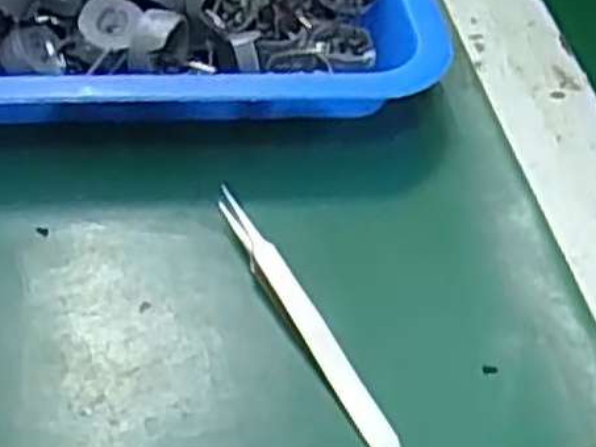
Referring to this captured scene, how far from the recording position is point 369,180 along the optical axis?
0.394 m

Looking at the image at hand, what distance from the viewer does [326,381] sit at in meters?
0.318

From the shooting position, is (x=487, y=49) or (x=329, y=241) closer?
(x=329, y=241)

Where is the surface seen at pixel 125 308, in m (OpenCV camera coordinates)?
(-0.058, 0.028, 0.334)

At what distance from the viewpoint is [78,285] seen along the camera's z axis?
33.9 cm

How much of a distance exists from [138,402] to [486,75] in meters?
0.225

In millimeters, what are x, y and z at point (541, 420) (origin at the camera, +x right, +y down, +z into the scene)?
(74, 60, 315)

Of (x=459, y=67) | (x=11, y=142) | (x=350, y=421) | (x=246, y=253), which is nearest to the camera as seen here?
(x=350, y=421)

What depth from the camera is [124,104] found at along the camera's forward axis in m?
0.369

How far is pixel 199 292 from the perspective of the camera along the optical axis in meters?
0.342

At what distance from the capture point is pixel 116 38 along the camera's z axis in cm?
38.4

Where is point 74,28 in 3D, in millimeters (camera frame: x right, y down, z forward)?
(-88, -77, 394)

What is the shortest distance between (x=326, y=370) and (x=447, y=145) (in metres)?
0.129

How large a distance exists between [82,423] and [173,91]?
132 millimetres

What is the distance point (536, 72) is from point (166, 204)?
17.9 centimetres

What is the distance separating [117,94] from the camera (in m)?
0.368

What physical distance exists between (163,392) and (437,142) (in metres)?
0.163

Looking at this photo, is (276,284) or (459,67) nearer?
(276,284)

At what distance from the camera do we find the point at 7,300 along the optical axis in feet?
1.083

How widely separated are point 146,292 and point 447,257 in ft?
0.351

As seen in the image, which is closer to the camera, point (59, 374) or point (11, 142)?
point (59, 374)

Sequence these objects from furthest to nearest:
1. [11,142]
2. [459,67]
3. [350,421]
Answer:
[459,67] > [11,142] > [350,421]

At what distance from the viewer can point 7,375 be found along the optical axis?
1.004ft
